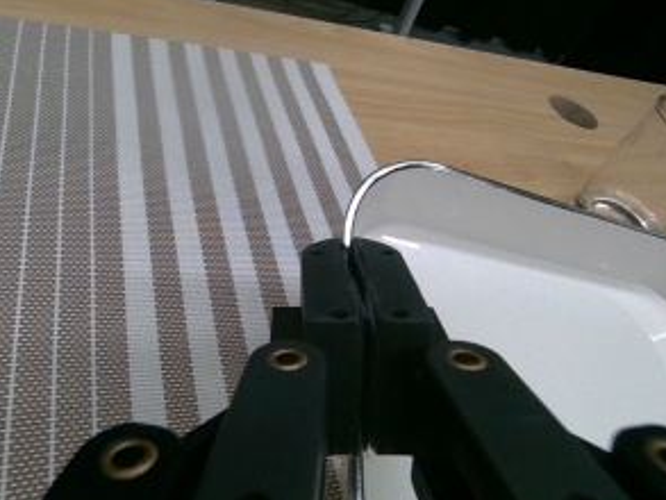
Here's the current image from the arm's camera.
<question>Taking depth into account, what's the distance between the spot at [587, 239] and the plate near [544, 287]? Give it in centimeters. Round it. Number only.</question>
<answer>2</answer>
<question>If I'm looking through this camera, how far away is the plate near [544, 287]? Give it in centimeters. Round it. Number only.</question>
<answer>19</answer>
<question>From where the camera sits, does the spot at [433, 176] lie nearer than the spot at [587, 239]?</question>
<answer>Yes.</answer>
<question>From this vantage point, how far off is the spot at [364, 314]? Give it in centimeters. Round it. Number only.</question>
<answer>9</answer>
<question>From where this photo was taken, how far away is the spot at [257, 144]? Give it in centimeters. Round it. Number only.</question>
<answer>28</answer>
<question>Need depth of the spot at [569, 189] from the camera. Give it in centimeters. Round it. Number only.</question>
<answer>37</answer>
